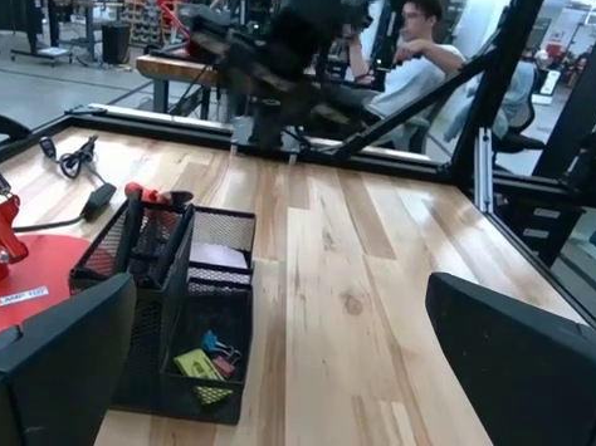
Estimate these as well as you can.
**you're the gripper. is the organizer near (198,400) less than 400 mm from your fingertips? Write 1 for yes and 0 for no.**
1

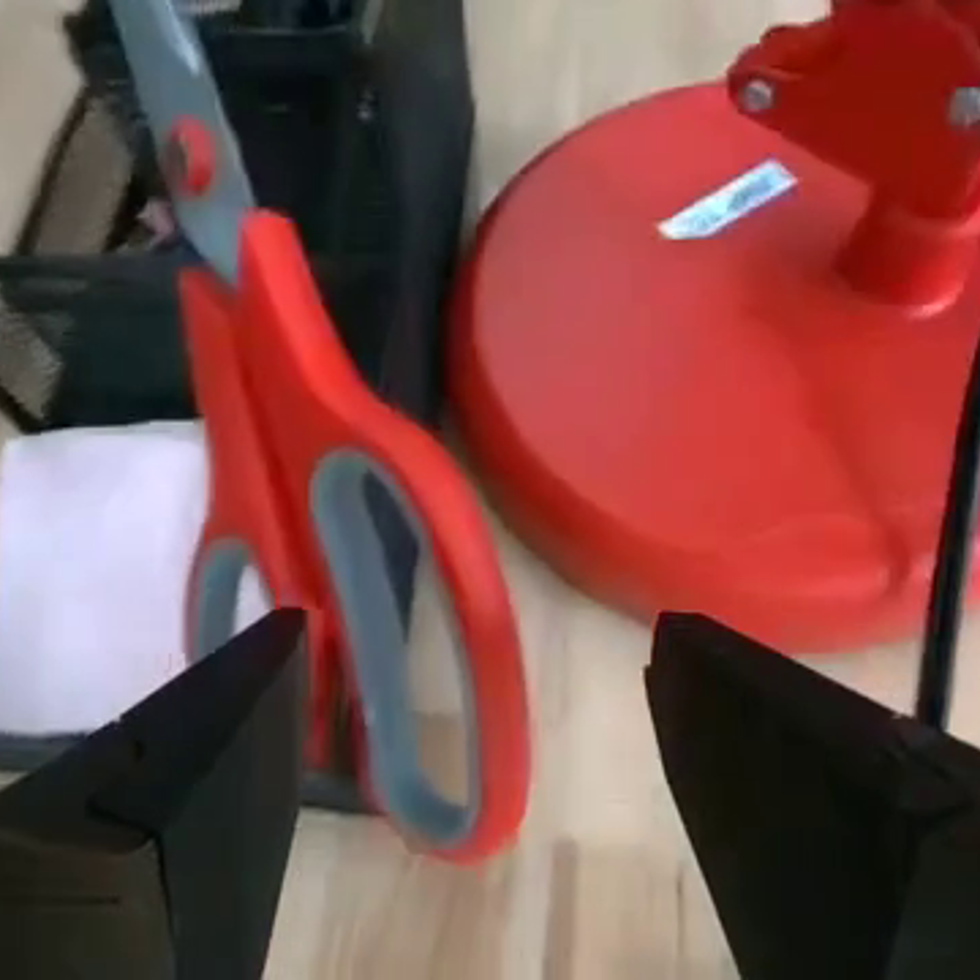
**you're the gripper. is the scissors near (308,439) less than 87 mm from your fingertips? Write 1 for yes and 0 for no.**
1

